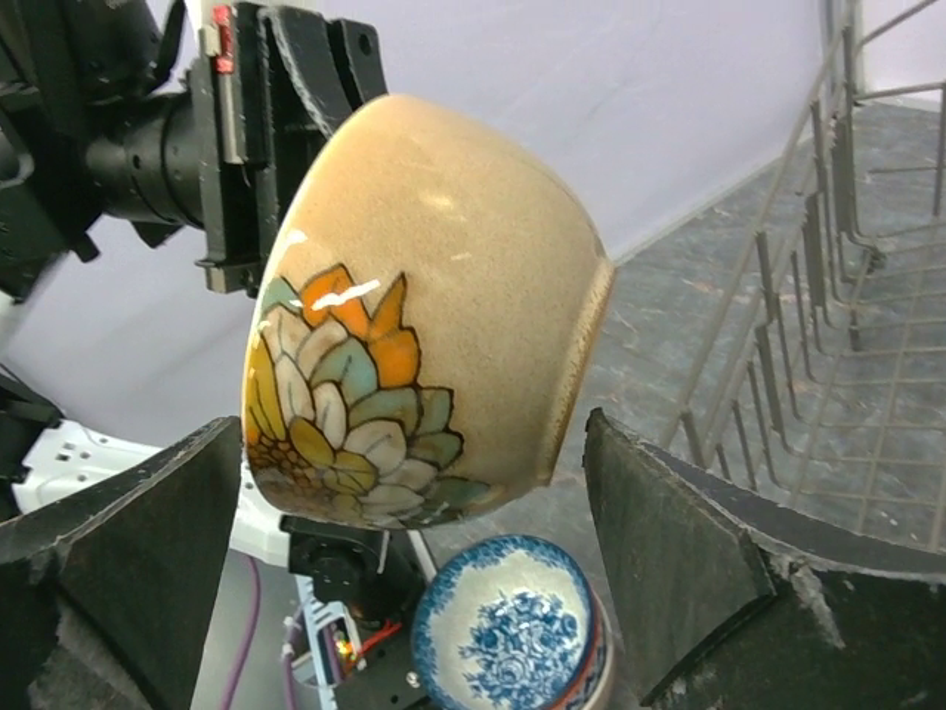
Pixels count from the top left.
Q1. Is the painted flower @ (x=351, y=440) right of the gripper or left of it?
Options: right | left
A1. left

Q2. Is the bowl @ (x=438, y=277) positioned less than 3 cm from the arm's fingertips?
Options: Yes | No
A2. No

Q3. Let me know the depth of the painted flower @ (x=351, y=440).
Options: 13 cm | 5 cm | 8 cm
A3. 13 cm

